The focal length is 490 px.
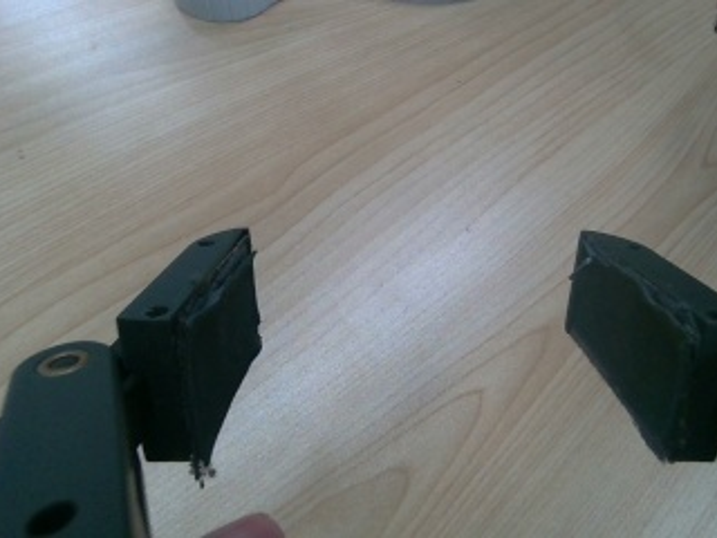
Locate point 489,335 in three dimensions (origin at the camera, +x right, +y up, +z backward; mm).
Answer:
(52, -26, -188)

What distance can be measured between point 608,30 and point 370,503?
309mm

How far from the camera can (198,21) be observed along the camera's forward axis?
0.278 metres

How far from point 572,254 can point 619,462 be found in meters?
0.087

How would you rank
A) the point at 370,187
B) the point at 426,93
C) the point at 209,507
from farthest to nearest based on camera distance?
1. the point at 426,93
2. the point at 370,187
3. the point at 209,507

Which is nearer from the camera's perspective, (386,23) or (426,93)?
(426,93)

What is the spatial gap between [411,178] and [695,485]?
164mm

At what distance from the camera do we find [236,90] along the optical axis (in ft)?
0.824

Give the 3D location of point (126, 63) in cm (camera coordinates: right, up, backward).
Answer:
(-12.0, 10.6, -25.7)

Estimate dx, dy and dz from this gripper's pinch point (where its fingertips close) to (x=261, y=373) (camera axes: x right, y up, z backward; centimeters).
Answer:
(-4.5, -4.2, -7.0)

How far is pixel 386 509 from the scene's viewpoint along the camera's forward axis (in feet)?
0.512

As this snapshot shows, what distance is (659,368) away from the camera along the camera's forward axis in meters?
0.077

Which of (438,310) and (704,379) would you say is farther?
(438,310)

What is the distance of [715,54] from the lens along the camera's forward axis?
292mm

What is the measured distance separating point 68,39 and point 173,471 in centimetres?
23.4

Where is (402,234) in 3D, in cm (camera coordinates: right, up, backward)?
(1.9, 1.5, -21.1)

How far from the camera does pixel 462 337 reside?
0.187 meters

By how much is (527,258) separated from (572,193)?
0.047 metres

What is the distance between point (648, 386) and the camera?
0.081m

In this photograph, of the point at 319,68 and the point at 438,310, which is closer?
the point at 438,310

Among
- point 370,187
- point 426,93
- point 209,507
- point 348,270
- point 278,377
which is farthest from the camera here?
point 426,93

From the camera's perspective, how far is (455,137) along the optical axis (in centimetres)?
24.2

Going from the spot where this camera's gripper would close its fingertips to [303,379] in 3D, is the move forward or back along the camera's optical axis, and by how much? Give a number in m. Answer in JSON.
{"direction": "forward", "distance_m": 0.069}

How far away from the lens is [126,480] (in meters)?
0.055

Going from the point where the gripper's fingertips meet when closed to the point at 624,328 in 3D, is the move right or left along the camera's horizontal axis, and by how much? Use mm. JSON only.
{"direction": "right", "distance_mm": 39}

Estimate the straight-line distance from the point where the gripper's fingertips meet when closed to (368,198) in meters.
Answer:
0.116

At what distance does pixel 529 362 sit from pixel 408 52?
187 mm
